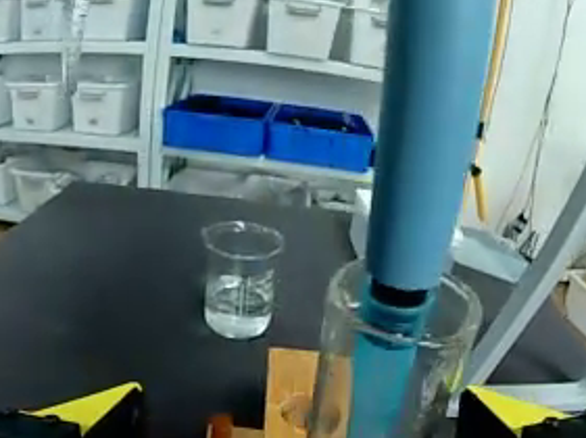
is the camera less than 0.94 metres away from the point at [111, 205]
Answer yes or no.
Yes
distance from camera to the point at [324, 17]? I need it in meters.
Roughly 1.50 metres from the viewpoint.
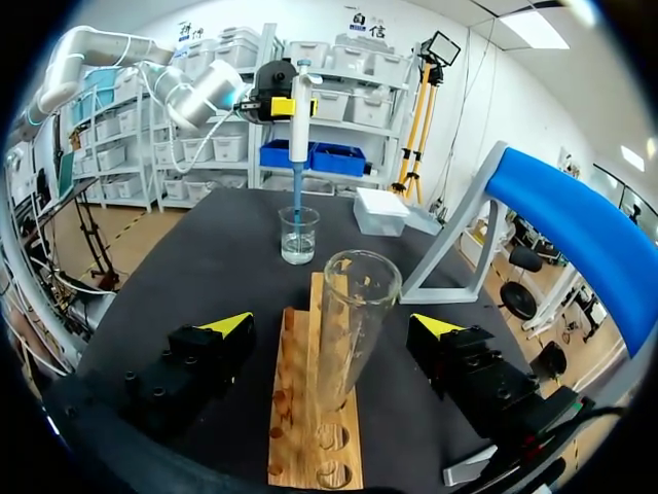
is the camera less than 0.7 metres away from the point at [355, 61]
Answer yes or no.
No
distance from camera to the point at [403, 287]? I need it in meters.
Roughly 0.32 metres from the viewpoint.
